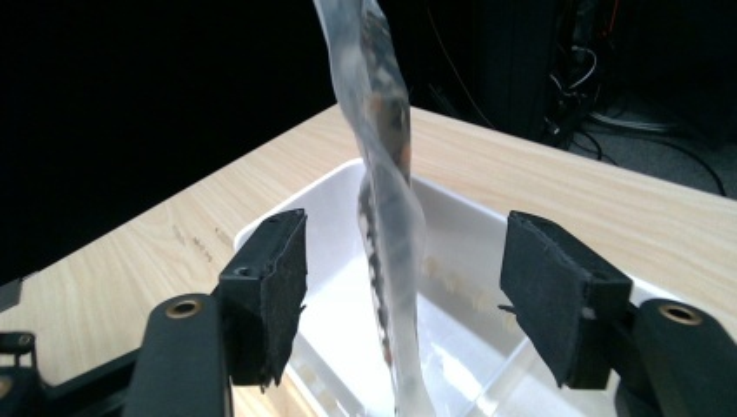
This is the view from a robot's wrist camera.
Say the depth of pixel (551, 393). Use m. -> About 0.226 metres
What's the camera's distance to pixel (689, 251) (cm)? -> About 28.2 centimetres
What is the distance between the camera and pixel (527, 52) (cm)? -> About 120.5 centimetres
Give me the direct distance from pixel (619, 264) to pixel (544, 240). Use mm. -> About 254 millimetres
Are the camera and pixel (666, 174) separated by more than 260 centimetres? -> No
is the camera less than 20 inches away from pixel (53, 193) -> No
